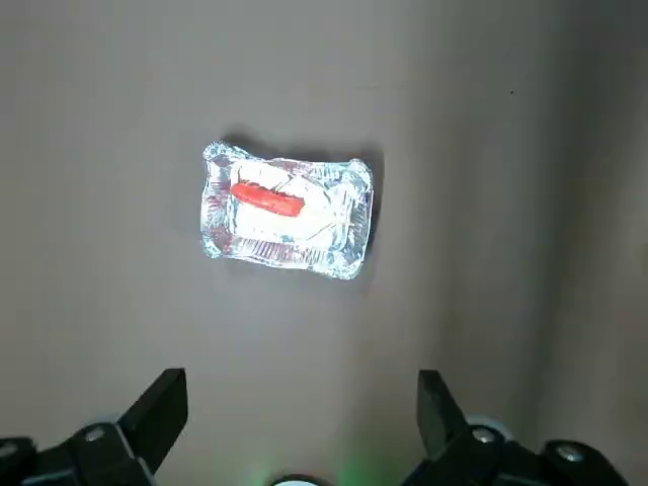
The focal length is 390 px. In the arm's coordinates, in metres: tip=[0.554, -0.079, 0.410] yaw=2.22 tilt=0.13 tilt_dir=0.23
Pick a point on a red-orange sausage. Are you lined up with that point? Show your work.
Red-orange sausage: pixel (285, 205)
Spot straight below the gripper: (340, 214)
Offset right in the picture ~ -0.075 m
Offset up in the picture ~ 0.014 m
Picture right, in the arm's axes = (cos(yaw), sin(yaw)) = (cos(2.22), sin(2.22)) = (-0.605, 0.797)
Picture up, in the arm's axes = (-sin(yaw), cos(yaw)) = (-0.797, -0.605)
Move = offset right * picture right + offset up * picture up = -0.075 * (-0.605, 0.797) + 0.014 * (-0.797, -0.605) = (0.034, -0.068) m
Target = tip + move = (0.554, -0.079) + (0.034, -0.068) = (0.588, -0.147) m
Distance to move = sqrt(0.034**2 + (-0.068)**2) = 0.076 m
Lined up (within 0.02 m)? 0.076 >= 0.02, so no
